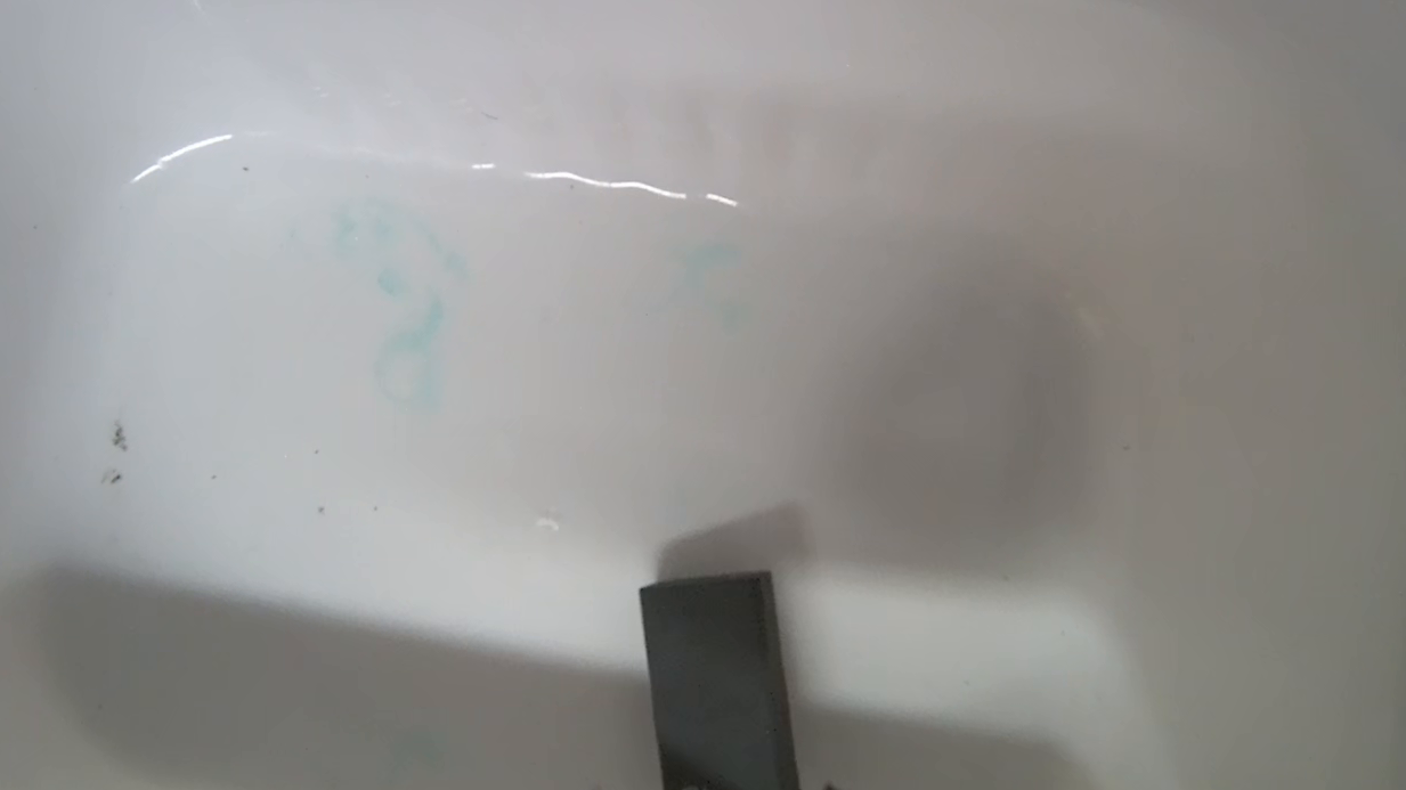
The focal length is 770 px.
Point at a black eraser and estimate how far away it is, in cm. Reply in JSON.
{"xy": [708, 617], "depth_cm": 14.5}
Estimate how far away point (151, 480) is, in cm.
16.4
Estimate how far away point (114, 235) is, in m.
0.16
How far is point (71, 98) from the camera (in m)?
0.14
